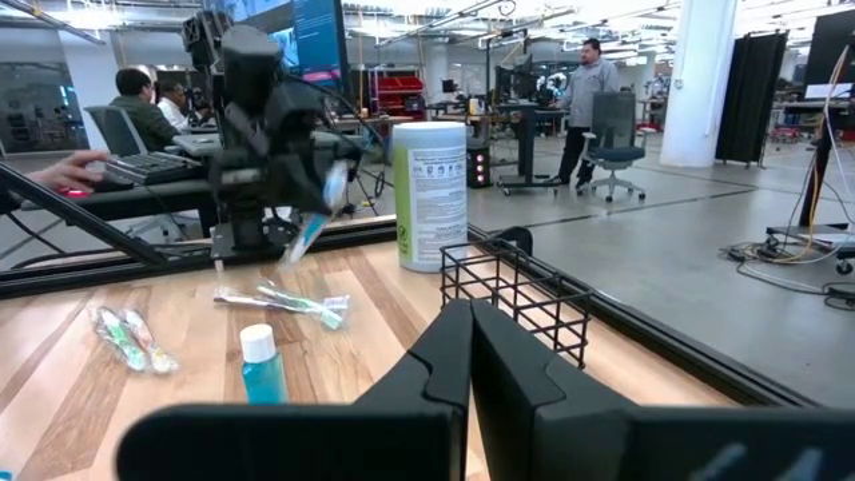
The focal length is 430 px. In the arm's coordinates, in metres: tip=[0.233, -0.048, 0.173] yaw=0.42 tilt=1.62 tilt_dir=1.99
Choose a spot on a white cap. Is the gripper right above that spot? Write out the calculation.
White cap: pixel (254, 342)
Going straight down, the gripper lands: below the image
Error right in the image ~ -0.129 m
Error up in the image ~ 0.154 m
Image right, in the arm's axes = (cos(yaw), sin(yaw)) = (cos(0.42), sin(0.42)) = (0.913, 0.408)
Image up, in the arm's axes = (-sin(yaw), cos(yaw)) = (-0.408, 0.913)
Move = error right * image right + error up * image up = -0.129 * (0.913, 0.408) + 0.154 * (-0.408, 0.913) = (-0.181, 0.088) m
Target = tip + move = (0.233, -0.048) + (-0.181, 0.088) = (0.052, 0.040) m
Length of the move = sqrt((-0.181)**2 + 0.088**2) = 0.201 m
Lined up (within 0.02 m)? 0.201 >= 0.02, so no
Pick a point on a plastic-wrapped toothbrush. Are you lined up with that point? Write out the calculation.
Plastic-wrapped toothbrush: pixel (164, 365)
Going straight down, the gripper lands: below the image
Error right in the image ~ -0.272 m
Error up in the image ~ 0.263 m
Image right, in the arm's axes = (cos(yaw), sin(yaw)) = (cos(0.42), sin(0.42)) = (0.913, 0.408)
Image up, in the arm's axes = (-sin(yaw), cos(yaw)) = (-0.408, 0.913)
Move = error right * image right + error up * image up = -0.272 * (0.913, 0.408) + 0.263 * (-0.408, 0.913) = (-0.356, 0.129) m
Target = tip + move = (0.233, -0.048) + (-0.356, 0.129) = (-0.123, 0.081) m
Length of the move = sqrt((-0.356)**2 + 0.129**2) = 0.379 m
Lined up (within 0.02 m)? 0.379 >= 0.02, so no
